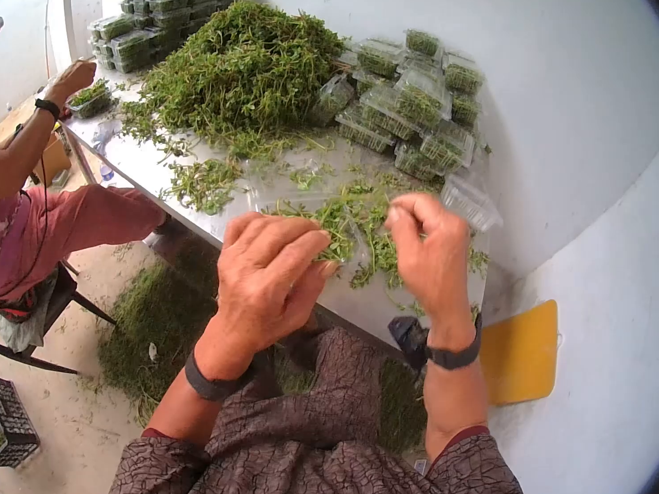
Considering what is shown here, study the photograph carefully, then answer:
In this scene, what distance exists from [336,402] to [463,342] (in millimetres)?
316

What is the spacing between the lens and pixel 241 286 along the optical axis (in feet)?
0.593

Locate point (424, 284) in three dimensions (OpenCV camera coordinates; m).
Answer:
(0.078, 0.030, 0.213)

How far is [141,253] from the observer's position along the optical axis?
101.6 centimetres

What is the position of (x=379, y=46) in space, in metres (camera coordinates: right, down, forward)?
(0.124, -0.452, 0.492)

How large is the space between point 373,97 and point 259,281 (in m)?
0.446

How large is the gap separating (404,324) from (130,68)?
3.063 ft

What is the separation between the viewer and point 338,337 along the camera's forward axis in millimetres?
522

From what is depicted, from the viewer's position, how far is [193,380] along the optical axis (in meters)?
0.215

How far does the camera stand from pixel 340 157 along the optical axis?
515 millimetres

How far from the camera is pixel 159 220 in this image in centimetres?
81.7

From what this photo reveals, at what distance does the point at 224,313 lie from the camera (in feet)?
0.688

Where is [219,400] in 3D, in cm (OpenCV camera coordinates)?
(-11.1, 16.1, 23.5)

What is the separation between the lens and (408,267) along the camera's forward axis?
0.217m

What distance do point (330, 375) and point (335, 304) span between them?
21.9cm

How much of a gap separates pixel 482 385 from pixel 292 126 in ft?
1.774

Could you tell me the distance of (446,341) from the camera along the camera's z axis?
0.227 metres
